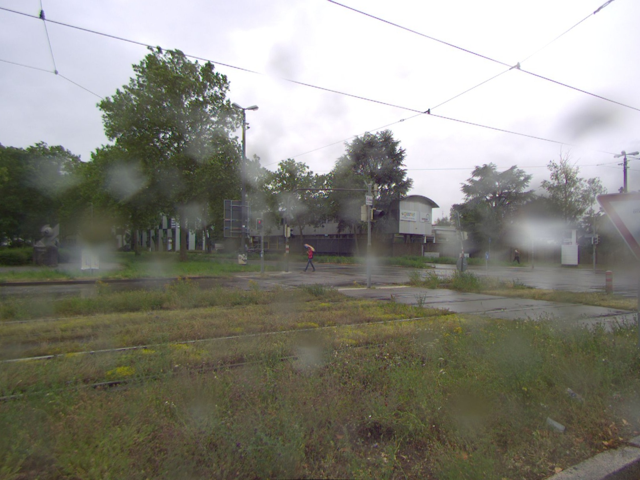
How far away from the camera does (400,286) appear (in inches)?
548

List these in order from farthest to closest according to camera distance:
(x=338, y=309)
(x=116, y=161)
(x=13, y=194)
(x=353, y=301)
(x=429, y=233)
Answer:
(x=429, y=233) > (x=13, y=194) > (x=116, y=161) > (x=353, y=301) > (x=338, y=309)

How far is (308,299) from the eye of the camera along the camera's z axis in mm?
10212

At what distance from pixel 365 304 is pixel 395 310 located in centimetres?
85

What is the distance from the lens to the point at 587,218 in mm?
4658

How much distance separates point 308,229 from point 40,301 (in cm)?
6457

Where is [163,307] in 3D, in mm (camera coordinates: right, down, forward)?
(-3417, 1420, 8607)

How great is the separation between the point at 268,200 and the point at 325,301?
47.5 metres

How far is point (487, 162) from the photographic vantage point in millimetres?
78162

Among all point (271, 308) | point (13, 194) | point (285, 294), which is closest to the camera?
point (271, 308)

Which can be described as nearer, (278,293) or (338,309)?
(338,309)

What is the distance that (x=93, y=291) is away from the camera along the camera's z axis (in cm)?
903

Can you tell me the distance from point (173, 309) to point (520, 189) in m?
6.92

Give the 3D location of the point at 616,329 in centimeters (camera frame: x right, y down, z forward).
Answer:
(482, 140, 638)

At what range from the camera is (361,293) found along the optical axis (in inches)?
443

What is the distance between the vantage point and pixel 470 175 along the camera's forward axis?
250 feet

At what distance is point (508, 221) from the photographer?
75.1 meters

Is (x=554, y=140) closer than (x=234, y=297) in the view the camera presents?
Yes

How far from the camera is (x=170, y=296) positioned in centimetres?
968

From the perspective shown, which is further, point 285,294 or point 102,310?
point 285,294

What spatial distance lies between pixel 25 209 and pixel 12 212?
3.79 feet

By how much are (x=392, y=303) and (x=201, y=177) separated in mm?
24350

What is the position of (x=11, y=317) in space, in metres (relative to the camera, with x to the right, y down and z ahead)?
(-5.71, 1.38, 7.29)
